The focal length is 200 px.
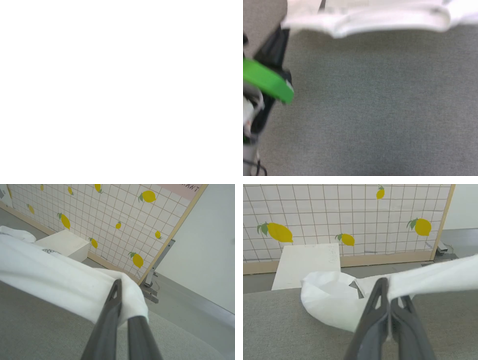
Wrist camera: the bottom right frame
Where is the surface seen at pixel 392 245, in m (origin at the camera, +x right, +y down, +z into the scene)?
(0.147, -0.125, 0.894)

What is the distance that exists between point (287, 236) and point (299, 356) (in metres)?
0.629

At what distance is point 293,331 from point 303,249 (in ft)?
1.885

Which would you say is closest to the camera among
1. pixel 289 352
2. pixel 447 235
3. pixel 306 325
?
pixel 289 352

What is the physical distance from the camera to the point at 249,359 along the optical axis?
10.66 inches

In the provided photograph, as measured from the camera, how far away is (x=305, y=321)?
12.32 inches

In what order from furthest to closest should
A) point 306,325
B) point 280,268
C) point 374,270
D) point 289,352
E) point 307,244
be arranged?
1. point 374,270
2. point 307,244
3. point 280,268
4. point 306,325
5. point 289,352

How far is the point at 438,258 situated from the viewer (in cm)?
98.1

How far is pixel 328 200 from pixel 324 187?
48mm

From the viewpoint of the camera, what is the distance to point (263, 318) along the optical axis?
0.323 metres

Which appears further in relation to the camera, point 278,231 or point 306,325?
point 278,231

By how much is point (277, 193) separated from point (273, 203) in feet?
0.137

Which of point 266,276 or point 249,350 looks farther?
point 266,276

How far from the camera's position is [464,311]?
31.4 cm

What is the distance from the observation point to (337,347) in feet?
0.903

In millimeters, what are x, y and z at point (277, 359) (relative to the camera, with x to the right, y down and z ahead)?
(-108, 115, 269)

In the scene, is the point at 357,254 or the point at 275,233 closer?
the point at 275,233

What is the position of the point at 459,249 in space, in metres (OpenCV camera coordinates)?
(0.565, -0.130, 1.078)

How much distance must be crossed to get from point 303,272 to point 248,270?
1.087ft

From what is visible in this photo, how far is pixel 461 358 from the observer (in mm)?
253

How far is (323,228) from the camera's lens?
31.49 inches

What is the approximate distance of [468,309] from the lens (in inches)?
12.45

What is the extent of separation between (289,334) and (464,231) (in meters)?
1.260
